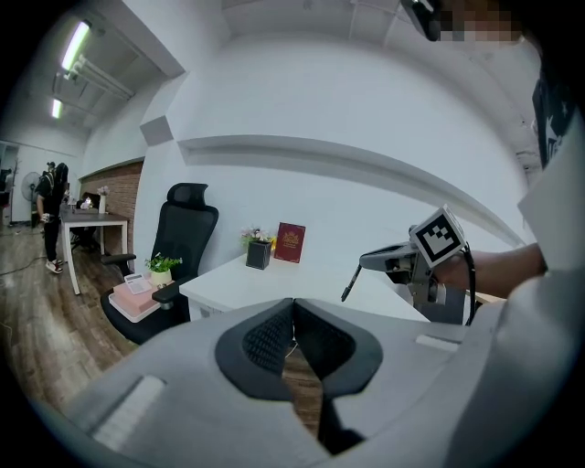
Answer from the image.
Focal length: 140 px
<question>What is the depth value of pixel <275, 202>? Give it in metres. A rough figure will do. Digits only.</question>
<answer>0.90</answer>
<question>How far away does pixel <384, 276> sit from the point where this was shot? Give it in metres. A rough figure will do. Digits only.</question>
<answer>0.82</answer>
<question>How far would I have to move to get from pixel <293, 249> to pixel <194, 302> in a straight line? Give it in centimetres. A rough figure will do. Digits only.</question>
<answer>56</answer>
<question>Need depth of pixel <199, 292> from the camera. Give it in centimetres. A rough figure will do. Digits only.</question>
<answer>33</answer>
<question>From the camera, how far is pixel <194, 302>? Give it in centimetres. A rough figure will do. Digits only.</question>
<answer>35</answer>
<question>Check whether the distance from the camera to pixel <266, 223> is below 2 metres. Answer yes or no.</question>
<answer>Yes.</answer>
